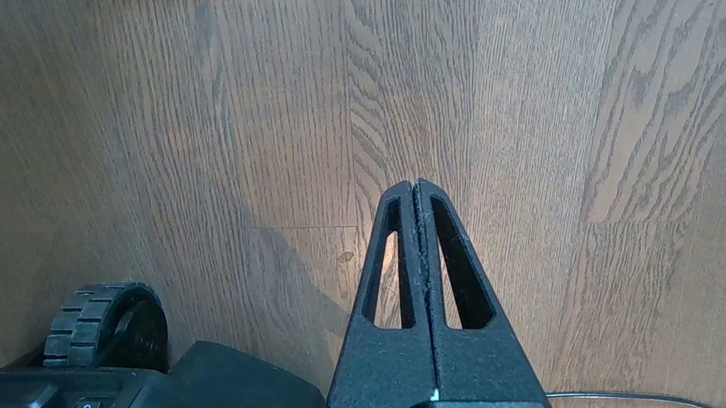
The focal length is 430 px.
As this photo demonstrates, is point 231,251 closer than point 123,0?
No

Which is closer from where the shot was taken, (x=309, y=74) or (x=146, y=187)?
(x=309, y=74)

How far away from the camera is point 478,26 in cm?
39.6

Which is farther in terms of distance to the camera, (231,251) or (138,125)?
(231,251)

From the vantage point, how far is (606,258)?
1.555 feet

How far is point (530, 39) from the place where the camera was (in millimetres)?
397

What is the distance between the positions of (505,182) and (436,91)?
123mm

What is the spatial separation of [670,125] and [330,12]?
14.01 inches

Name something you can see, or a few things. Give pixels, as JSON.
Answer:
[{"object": "thin cable", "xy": [657, 398]}]

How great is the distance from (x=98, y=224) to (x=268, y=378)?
0.275 metres

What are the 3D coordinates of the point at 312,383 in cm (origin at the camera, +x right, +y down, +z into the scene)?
(-6.9, 24.6, 58.0)

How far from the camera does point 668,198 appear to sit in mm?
445

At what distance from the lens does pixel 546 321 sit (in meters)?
0.510

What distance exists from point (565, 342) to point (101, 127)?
0.595 metres

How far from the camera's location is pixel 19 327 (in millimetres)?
583

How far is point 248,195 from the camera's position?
483 millimetres

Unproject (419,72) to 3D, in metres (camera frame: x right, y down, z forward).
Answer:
(0.055, -0.129, 0.417)

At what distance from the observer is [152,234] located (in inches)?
20.12
